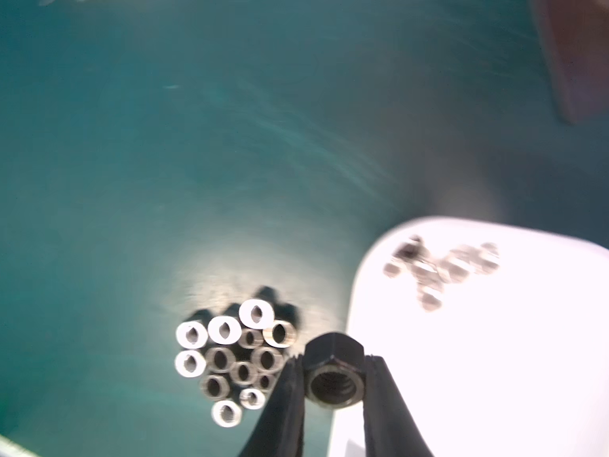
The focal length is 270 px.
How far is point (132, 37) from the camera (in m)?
0.217
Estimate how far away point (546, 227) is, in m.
0.203
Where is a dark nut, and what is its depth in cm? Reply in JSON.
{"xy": [332, 358], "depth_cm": 8.0}
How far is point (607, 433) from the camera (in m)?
0.176
